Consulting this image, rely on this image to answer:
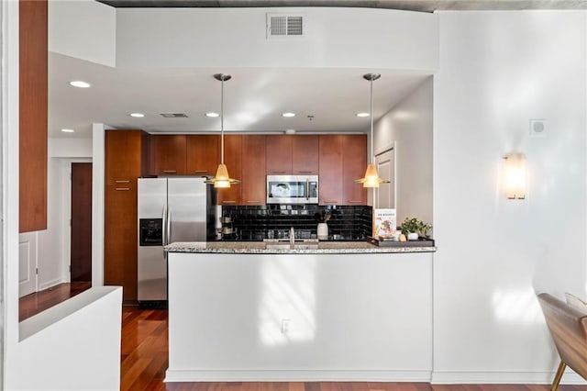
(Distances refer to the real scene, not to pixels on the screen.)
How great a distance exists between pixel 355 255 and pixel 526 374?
1.59 m

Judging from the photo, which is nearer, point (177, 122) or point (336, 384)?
point (336, 384)

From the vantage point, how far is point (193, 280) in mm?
2969

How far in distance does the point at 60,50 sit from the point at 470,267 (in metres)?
3.32

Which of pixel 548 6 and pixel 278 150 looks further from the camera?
pixel 278 150

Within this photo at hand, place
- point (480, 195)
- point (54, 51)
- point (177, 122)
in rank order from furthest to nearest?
point (177, 122) > point (480, 195) > point (54, 51)

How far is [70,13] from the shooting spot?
8.25 feet

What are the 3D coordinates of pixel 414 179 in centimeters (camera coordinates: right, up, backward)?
(108, 14, -337)

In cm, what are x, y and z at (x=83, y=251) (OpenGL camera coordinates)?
(-357, -96, -641)

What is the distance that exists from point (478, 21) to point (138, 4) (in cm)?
256

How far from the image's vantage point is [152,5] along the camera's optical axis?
2781mm

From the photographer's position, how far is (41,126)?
1.20 metres

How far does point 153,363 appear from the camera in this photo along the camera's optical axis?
129 inches

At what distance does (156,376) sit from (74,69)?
245cm

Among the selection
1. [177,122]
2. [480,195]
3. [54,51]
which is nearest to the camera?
[54,51]

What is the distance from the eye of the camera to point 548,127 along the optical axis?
9.66 feet

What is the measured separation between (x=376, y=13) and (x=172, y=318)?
9.10ft

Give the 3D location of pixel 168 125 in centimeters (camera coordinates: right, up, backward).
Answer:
(-164, 92, -494)

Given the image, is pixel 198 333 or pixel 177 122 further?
pixel 177 122

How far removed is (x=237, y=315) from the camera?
2961mm

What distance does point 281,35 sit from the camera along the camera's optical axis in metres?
2.75

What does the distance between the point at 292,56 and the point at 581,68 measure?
2.26m

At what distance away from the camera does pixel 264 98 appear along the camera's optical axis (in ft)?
11.9
